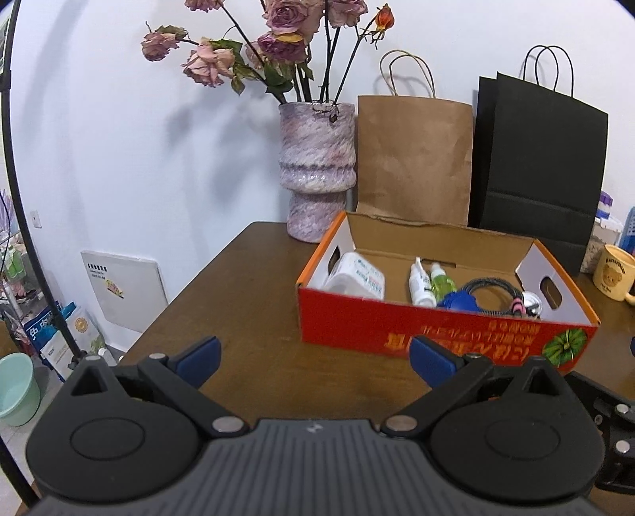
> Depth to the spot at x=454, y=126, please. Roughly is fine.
Around 43 centimeters.
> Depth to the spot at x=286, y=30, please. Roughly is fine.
Around 28 centimeters.
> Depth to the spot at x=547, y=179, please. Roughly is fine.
Around 38 centimeters.
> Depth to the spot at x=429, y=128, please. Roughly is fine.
Around 44 centimeters.
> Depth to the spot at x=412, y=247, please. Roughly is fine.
Around 47 centimeters.
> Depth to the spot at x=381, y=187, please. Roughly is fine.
Around 51 centimeters.
